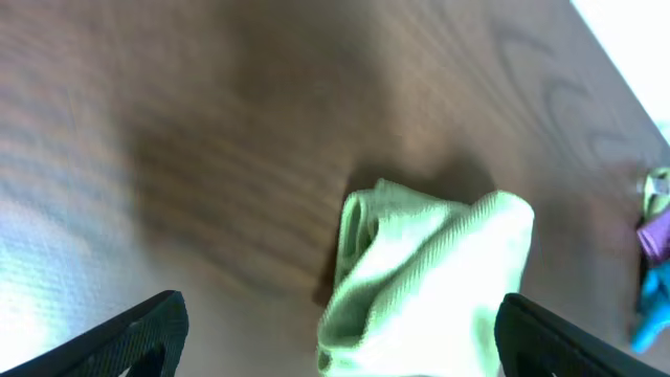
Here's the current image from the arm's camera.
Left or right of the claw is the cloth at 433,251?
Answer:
Right for the cloth at 433,251.
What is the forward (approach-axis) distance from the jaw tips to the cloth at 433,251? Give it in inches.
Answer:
Looks like 3.1 in.
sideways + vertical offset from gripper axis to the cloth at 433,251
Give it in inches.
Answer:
The gripper should go 2.1 in right and 1.5 in down.
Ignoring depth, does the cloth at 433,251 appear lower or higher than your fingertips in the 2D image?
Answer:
In the 2D image, the cloth at 433,251 appears higher than the fingertips.
